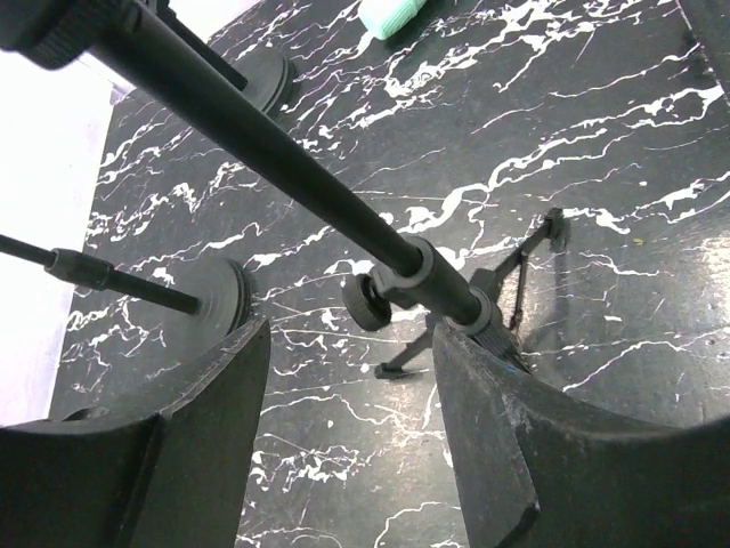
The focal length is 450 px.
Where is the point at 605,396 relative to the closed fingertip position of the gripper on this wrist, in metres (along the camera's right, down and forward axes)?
(0.141, 0.048, 0.098)

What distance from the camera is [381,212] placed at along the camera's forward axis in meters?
0.369

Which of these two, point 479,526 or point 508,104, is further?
point 508,104

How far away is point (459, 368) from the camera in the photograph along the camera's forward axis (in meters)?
0.116

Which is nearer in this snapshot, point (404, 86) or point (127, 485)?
point (127, 485)

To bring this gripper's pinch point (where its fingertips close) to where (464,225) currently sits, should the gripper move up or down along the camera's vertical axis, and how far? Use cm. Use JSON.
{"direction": "up", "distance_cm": 5.6}

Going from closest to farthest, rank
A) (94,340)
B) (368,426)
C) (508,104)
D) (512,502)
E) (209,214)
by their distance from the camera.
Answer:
1. (512,502)
2. (368,426)
3. (508,104)
4. (209,214)
5. (94,340)

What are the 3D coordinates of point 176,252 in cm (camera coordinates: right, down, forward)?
(-20.4, -2.8, 50.5)

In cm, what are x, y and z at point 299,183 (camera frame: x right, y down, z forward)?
(-1.4, -2.3, 11.0)

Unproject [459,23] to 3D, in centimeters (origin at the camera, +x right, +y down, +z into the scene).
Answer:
(9.1, -22.4, 39.1)

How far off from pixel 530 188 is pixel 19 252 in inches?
13.98

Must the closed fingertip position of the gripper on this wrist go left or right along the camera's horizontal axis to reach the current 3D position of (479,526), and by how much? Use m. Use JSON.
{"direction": "right", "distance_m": 0.029}

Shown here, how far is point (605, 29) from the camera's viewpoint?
0.317 m

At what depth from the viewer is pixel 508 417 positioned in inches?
3.13

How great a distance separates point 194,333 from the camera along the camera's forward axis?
416mm

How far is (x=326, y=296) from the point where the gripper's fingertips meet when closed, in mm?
223

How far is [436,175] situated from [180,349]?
28.3 cm

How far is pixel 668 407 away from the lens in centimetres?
23.1

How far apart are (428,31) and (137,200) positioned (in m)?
0.419

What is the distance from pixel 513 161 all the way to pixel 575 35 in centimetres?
10.7

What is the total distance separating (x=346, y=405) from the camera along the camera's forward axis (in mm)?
330

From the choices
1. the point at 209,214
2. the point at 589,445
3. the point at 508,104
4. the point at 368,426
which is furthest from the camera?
the point at 209,214

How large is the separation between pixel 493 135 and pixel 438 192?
5.9 centimetres

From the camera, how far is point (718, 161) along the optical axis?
25.5 cm

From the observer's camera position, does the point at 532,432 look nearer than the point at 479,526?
Yes

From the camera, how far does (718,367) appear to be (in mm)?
226

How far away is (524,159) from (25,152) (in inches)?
25.36
